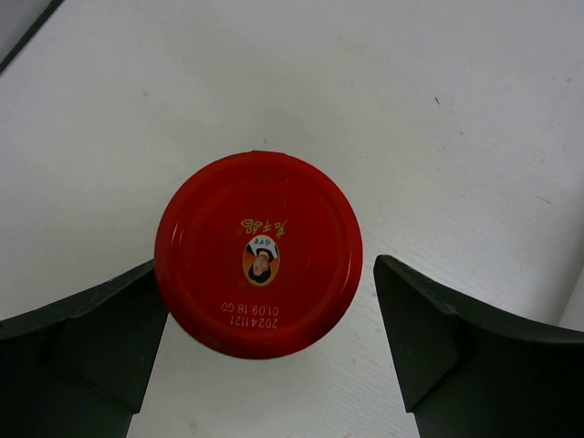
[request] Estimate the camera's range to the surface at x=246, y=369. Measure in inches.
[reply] 9.1 inches
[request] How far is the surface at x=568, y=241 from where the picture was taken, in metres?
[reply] 0.249 metres
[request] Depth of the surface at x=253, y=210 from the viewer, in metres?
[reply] 0.113 metres
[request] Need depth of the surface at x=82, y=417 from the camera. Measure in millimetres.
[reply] 85 millimetres
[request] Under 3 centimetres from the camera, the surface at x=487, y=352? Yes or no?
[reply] no
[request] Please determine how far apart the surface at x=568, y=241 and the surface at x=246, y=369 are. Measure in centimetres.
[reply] 24.1 centimetres
